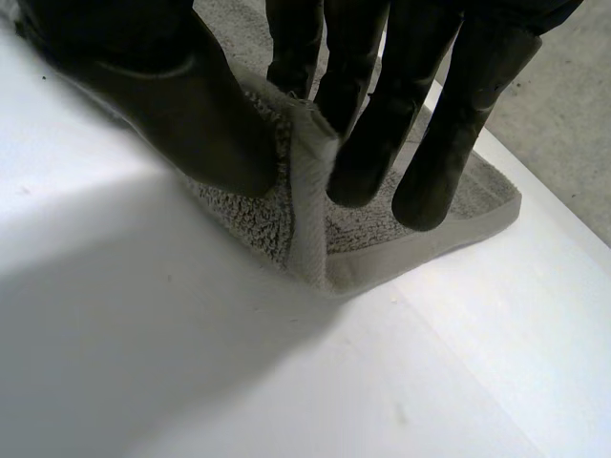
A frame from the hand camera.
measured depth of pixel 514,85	0.593 m
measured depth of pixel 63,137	0.149 m
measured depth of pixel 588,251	0.508 m
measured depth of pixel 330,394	0.141 m
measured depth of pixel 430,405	0.163 m
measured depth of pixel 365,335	0.164 m
